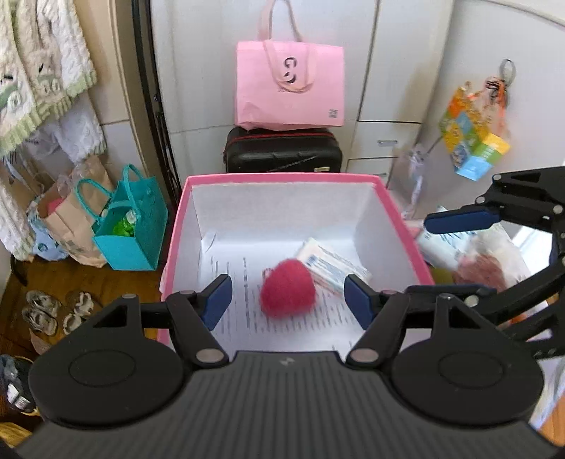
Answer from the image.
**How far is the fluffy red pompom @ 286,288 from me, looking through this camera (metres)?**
That's 0.254 m.

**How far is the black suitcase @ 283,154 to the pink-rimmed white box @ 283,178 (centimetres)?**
I'd say 48.9 cm.

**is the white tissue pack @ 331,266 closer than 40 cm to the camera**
yes

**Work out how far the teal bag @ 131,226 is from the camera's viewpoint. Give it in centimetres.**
The teal bag @ 131,226 sits about 74.7 cm away.

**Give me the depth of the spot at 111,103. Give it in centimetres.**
The depth is 75.4 cm.

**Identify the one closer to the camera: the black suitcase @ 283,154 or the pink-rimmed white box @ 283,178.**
The pink-rimmed white box is closest.

